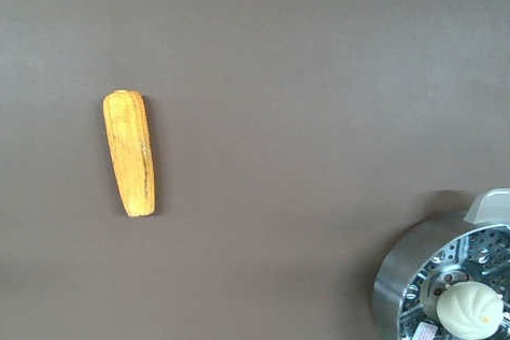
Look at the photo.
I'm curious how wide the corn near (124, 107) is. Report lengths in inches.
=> About 1.9 in, judging by the image.
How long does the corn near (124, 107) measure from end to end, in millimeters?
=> It's about 151 mm long.
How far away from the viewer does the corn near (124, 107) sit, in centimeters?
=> Roughly 48.6 cm from the viewpoint.
